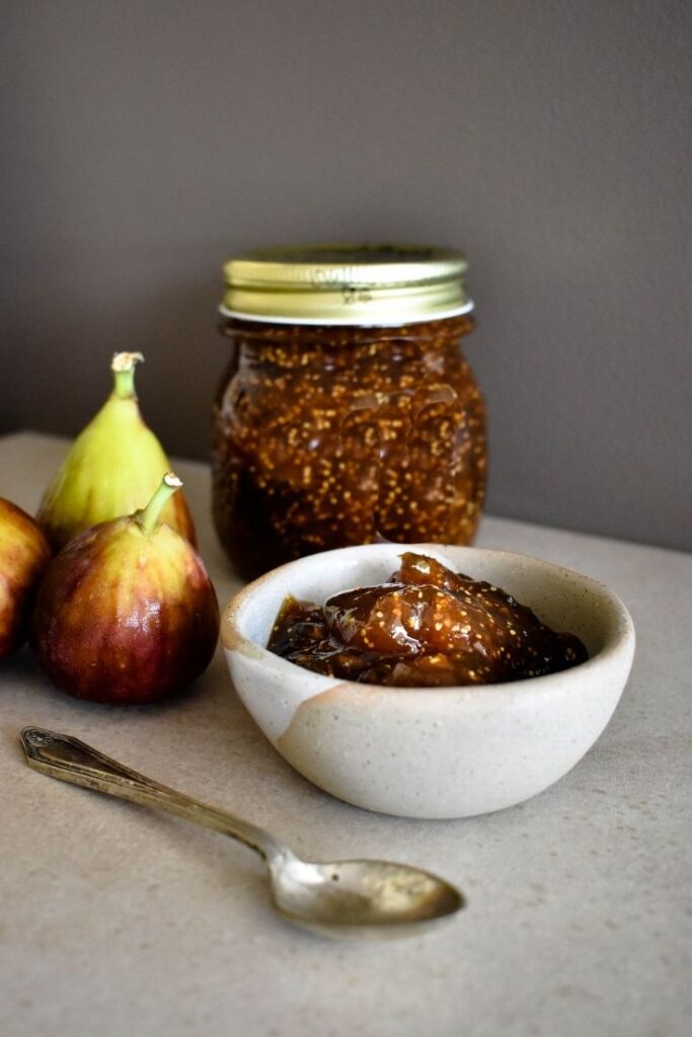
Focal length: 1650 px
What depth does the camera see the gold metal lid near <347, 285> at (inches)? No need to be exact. 20in
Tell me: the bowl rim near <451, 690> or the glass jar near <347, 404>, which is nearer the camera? the bowl rim
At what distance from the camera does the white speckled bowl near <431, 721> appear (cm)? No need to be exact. 38cm
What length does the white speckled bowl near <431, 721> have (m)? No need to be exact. 0.09m
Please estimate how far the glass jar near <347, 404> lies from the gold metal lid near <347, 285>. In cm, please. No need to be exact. 4cm
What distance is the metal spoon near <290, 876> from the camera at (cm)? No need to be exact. 38cm
